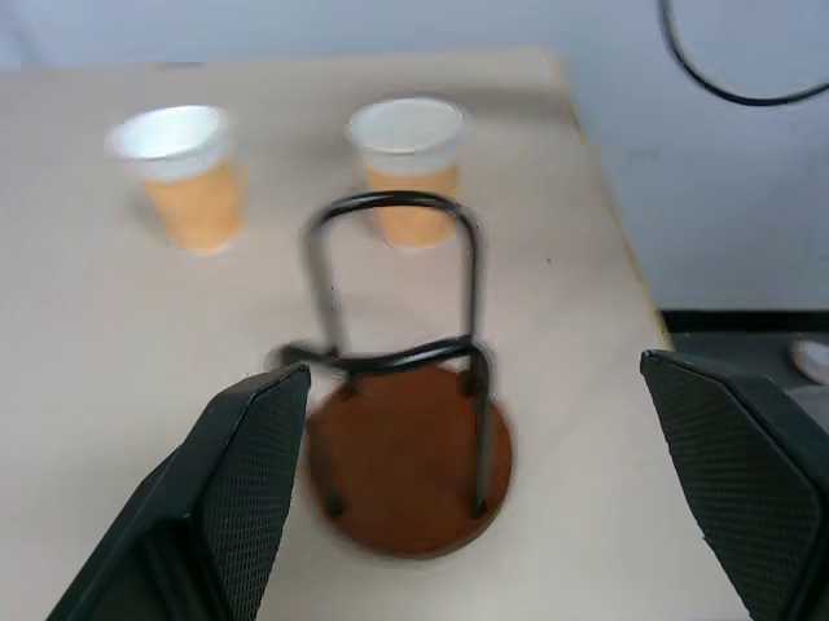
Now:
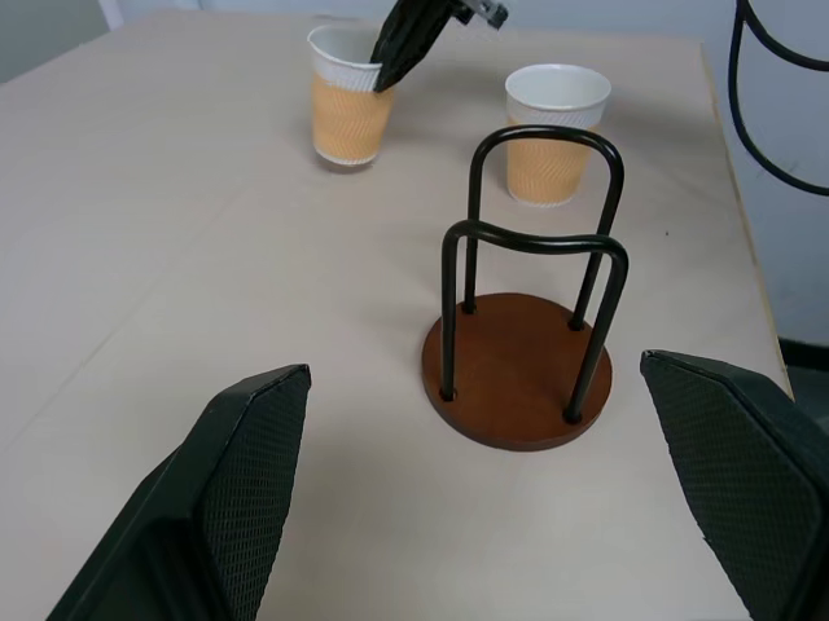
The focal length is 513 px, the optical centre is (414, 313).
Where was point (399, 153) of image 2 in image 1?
[257, 216]
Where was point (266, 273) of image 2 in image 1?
[116, 393]
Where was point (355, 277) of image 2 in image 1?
[221, 378]
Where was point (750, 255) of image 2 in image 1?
[630, 268]
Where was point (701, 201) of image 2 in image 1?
[574, 217]
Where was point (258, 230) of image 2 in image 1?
[103, 340]
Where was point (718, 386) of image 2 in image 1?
on the gripper
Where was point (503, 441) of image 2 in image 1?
[408, 553]
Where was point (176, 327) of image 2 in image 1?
[6, 490]
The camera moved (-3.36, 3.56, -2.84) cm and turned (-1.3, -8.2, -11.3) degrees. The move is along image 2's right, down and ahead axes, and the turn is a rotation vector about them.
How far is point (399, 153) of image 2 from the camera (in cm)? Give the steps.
In image 1: (257, 216)
Lens distortion: small
Without the rotation = (257, 216) rotated by (1.3, 8.2, 11.3) degrees = (356, 186)
Parallax in x = 356 - 399 = -43 px
Pixels from centre = 356 - 414 = -58 px
Depth = (focal length × move right - pixels from centre × move ahead) / parallax = (513 × (-3.36) - (-58) × (-2.84)) / (-43) = (-1723.68 - 164.72) / (-43) = -1888.4 / (-43) = 43.9 cm
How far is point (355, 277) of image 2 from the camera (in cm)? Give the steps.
In image 1: (221, 378)
Lens distortion: small
Without the rotation = (221, 378) rotated by (1.3, 8.2, 11.3) degrees = (294, 333)
Parallax in x = 294 - 355 = -61 px
Pixels from centre = 294 - 414 = -120 px
Depth = (focal length × move right - pixels from centre × move ahead) / parallax = (513 × (-3.36) - (-120) × (-2.84)) / (-61) = (-1723.68 - 340.8) / (-61) = -2064.48 / (-61) = 33.8 cm
